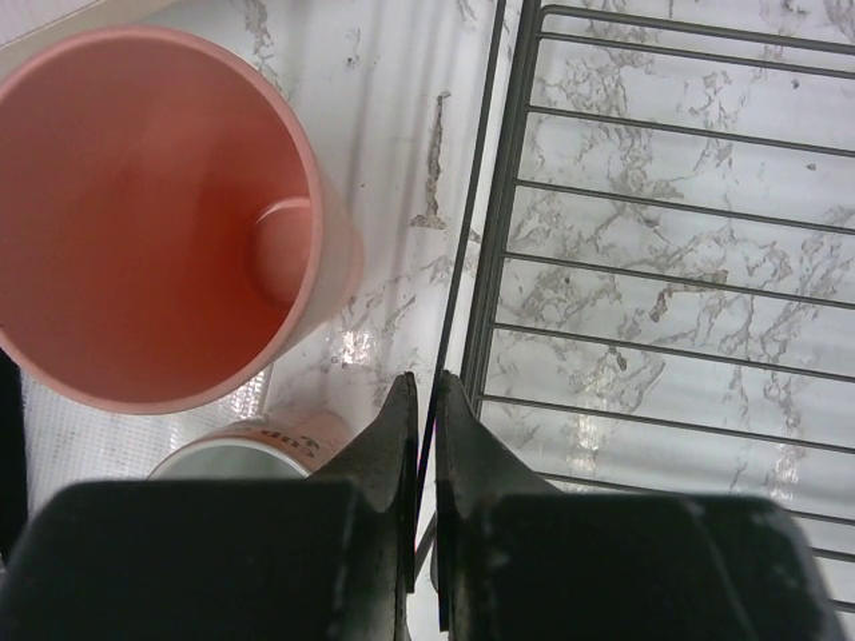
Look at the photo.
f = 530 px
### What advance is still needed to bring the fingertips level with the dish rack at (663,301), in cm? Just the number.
7.9

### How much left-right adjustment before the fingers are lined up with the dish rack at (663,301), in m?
0.106 right

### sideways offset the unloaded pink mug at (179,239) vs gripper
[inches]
3.7 left

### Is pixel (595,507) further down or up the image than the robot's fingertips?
down

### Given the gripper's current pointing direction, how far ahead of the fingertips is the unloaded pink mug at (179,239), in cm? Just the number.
6.9

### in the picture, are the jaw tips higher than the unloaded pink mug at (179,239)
no

